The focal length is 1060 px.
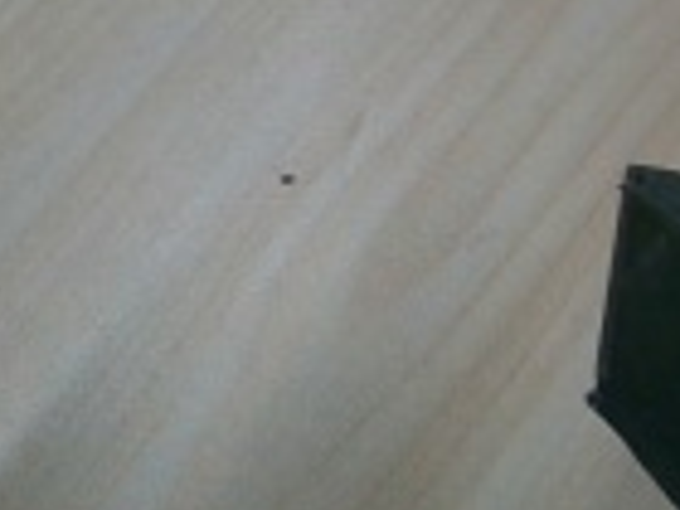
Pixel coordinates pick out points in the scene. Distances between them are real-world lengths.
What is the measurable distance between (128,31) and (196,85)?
0.048 ft

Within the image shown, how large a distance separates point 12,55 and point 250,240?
0.048m

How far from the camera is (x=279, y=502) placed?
133 millimetres

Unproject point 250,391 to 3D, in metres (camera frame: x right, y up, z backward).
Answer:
(-0.012, -0.017, -0.139)

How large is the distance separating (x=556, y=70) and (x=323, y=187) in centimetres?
4.0

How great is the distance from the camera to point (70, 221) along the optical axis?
0.145 meters

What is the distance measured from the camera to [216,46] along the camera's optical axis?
0.158 metres

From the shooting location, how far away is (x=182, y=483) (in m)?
0.133

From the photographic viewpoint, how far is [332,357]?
0.141 meters

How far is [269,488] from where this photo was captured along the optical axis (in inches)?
5.28

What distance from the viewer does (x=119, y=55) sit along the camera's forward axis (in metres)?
0.156

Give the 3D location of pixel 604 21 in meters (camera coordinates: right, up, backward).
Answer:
(0.039, 0.035, -0.166)

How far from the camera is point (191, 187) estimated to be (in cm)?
14.9

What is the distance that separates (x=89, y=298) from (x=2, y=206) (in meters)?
0.019

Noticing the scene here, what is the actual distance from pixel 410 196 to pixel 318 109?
1.9 cm

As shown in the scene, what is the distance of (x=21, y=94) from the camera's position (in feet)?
0.499

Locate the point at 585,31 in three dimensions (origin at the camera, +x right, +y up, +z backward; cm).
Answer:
(3.6, 3.4, -16.5)
